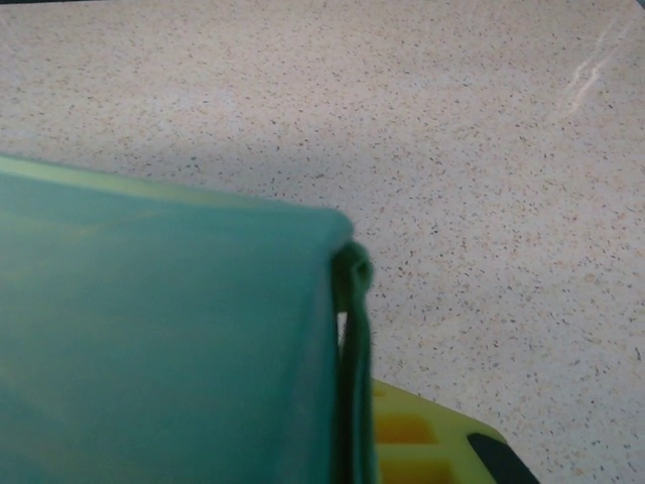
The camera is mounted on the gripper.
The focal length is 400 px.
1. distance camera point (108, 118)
Looks like 14.1 inches.
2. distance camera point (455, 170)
Looks like 13.0 inches.
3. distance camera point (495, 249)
Looks like 11.5 inches.
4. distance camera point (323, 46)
Looks like 16.2 inches.
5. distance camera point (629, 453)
Looks like 8.9 inches.
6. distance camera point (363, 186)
Looks like 12.6 inches.
